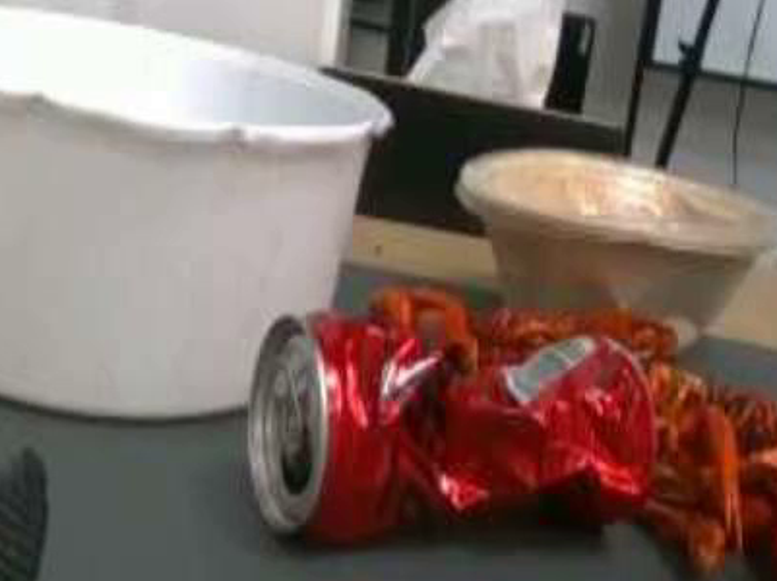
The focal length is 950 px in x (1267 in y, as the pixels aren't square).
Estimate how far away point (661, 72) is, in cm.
252.5
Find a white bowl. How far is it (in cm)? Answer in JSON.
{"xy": [588, 231], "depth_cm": 42.7}
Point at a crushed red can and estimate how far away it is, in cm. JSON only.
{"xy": [374, 438], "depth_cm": 27.9}
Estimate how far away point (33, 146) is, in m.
0.299
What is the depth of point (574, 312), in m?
0.450
